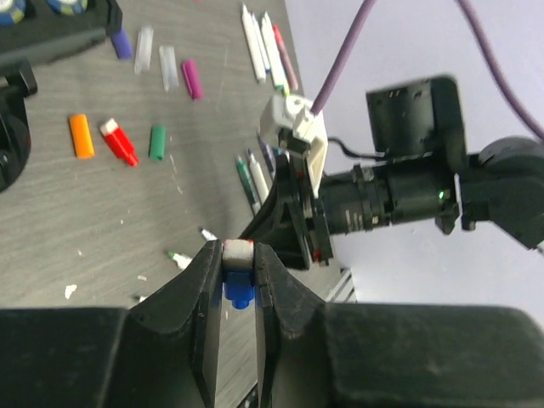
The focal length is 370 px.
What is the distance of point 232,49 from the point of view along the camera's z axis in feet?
1.56

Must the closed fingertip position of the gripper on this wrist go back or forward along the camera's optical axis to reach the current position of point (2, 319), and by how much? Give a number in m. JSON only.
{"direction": "back", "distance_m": 0.117}

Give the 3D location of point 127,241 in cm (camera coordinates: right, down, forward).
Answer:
(-11.9, 3.1, 29.5)

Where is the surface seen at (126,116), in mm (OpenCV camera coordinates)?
(-126, -76, 309)

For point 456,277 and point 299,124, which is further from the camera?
point 456,277

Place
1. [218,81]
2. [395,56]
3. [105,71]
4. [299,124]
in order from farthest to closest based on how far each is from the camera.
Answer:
[395,56], [218,81], [105,71], [299,124]

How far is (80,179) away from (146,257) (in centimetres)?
8.7

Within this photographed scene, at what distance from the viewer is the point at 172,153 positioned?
354mm

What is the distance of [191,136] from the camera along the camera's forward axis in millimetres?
383

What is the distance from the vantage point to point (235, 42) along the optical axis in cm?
48.7

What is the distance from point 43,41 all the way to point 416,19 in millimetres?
572

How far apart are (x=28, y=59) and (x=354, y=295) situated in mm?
687

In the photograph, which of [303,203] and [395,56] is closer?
[303,203]

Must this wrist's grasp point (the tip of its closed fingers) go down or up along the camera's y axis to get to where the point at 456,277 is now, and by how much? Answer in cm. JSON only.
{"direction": "down", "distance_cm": 11.0}

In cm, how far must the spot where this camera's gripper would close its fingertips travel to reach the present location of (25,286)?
16.3

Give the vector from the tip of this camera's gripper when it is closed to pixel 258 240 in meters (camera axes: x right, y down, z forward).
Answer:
(0.001, 0.017, 0.207)

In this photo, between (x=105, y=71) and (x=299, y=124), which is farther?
(x=105, y=71)

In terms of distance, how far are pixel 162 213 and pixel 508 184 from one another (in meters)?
0.28

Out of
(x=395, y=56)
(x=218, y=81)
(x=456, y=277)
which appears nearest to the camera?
(x=218, y=81)

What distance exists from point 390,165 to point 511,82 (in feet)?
1.24

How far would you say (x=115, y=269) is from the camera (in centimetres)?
28.0

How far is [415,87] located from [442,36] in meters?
0.37

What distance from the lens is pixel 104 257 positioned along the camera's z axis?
0.898ft

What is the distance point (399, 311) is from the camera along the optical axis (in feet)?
0.12

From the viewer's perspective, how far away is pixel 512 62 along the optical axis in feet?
1.83

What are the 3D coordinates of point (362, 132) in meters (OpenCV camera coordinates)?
(0.158, -0.127, 0.662)

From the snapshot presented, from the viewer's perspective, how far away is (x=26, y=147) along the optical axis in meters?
0.21
